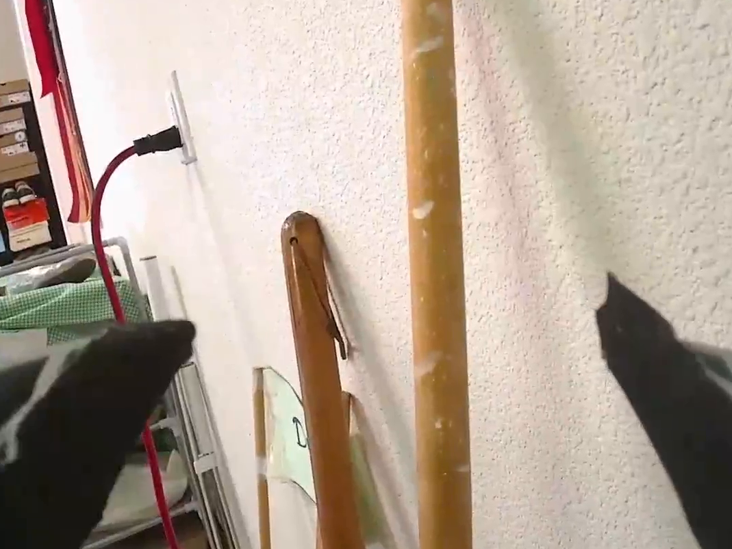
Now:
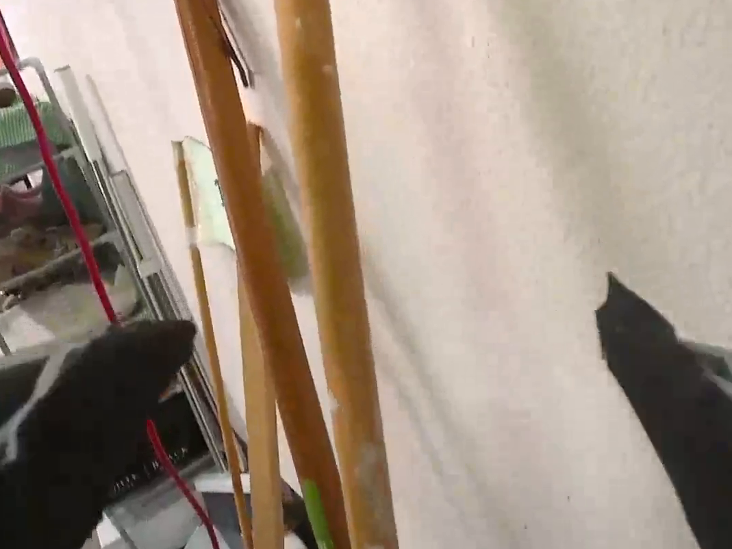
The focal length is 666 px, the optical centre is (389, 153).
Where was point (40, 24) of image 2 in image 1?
[130, 202]
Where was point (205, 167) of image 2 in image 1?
[287, 408]
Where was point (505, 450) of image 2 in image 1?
out of view
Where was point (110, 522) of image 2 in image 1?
out of view
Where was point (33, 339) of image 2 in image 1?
hidden
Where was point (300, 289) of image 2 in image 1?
out of view
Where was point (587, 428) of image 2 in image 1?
out of view
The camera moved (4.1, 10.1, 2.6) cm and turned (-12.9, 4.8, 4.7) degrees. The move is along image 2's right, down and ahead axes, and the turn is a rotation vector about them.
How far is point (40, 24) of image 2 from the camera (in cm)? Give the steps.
Same point in image 1: (130, 202)
Lens distortion: too large to triangulate
Depth ≈ 123.4 cm
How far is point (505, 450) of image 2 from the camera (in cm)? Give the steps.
Same point in image 1: out of view, so can't triangulate
Depth ≈ 45.1 cm
